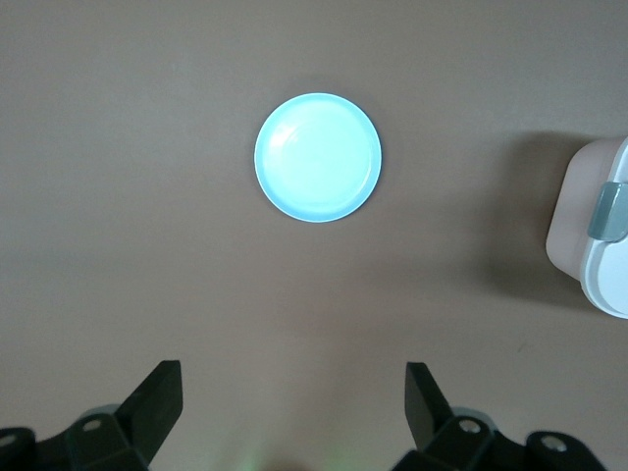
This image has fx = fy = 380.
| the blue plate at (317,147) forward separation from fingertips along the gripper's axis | 0.413 metres |
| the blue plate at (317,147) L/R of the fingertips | right |
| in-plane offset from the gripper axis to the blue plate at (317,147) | 0.010 metres right and 0.163 metres up |
